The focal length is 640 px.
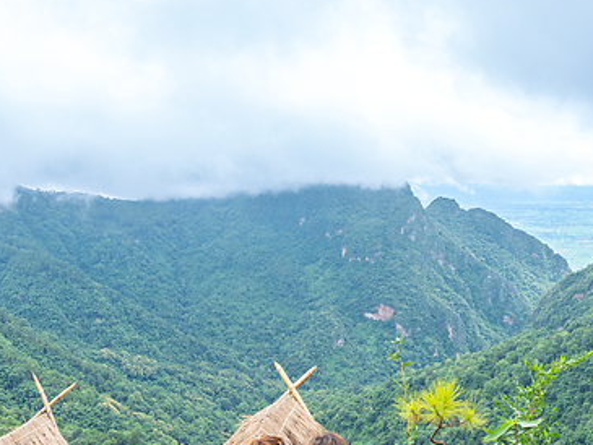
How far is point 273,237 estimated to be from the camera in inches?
1919

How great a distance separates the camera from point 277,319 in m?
35.3

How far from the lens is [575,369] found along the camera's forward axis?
41.8 ft

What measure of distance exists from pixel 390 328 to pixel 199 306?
1157 centimetres

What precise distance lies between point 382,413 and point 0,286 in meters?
26.5

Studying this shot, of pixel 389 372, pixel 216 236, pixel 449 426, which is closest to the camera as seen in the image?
pixel 449 426

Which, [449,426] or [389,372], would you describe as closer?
[449,426]

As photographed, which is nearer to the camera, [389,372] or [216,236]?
[389,372]

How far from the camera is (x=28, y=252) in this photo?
36.8 meters

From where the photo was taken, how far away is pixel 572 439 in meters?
10.00

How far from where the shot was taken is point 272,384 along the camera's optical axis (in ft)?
86.3

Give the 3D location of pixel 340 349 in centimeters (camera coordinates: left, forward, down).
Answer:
(-206, 3013, 624)

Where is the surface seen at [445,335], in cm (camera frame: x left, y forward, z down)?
(-764, 3253, 595)

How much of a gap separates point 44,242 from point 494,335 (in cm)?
2896

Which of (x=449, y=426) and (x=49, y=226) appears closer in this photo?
(x=449, y=426)

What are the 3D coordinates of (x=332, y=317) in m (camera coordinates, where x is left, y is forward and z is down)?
(-1.88, 34.10, 5.28)

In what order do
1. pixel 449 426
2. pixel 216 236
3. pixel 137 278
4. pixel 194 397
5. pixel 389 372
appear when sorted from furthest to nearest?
1. pixel 216 236
2. pixel 137 278
3. pixel 389 372
4. pixel 194 397
5. pixel 449 426

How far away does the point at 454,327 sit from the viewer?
33.2 m

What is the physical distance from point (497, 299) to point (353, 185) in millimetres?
16776

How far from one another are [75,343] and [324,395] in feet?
42.1

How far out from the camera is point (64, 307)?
103 ft

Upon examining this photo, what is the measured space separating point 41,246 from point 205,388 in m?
21.9

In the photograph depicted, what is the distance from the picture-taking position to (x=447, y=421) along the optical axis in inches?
116
